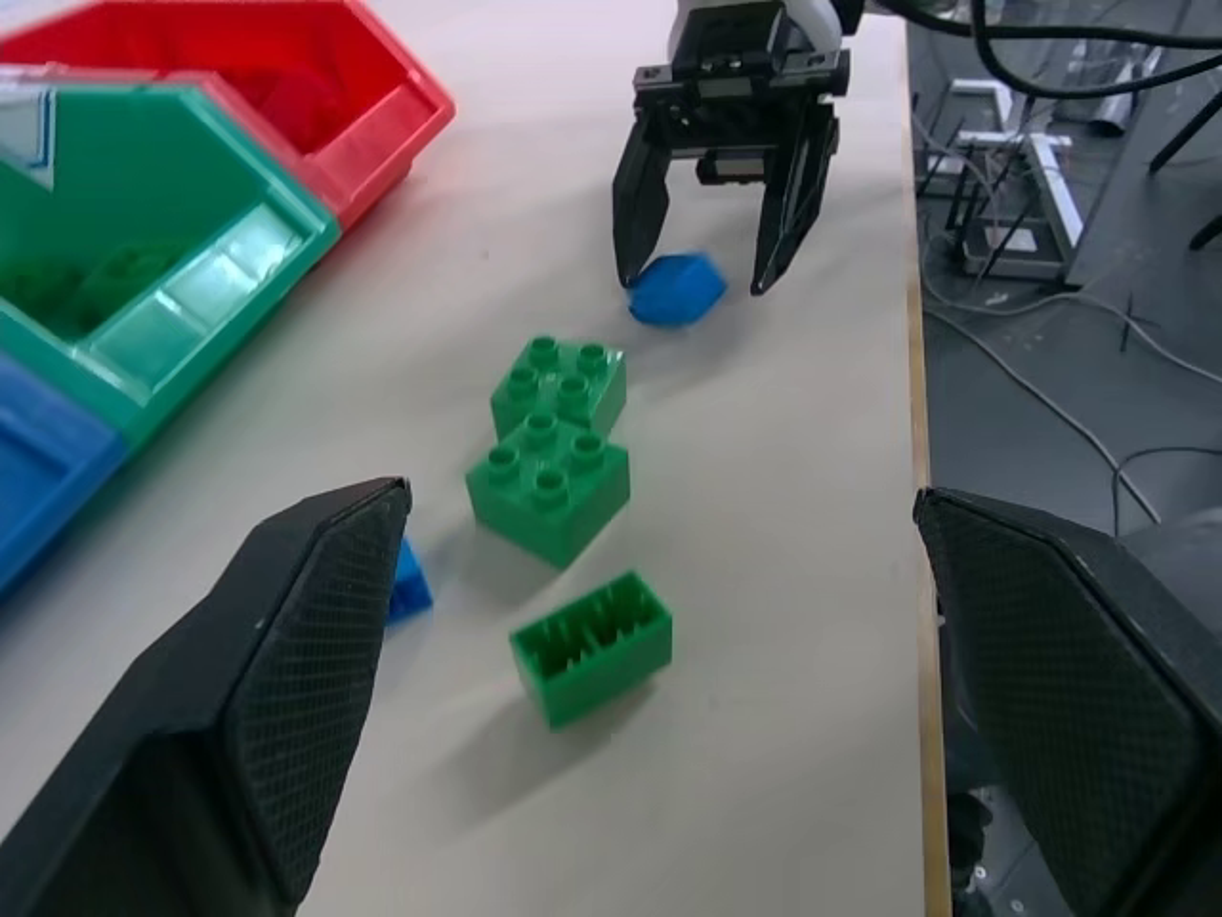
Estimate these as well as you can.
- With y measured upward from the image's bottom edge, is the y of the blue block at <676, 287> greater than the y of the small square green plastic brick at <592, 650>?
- Yes
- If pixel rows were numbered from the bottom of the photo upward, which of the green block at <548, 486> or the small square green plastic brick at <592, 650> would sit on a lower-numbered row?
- The small square green plastic brick
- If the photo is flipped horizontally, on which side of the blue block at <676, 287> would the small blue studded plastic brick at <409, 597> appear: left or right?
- Right
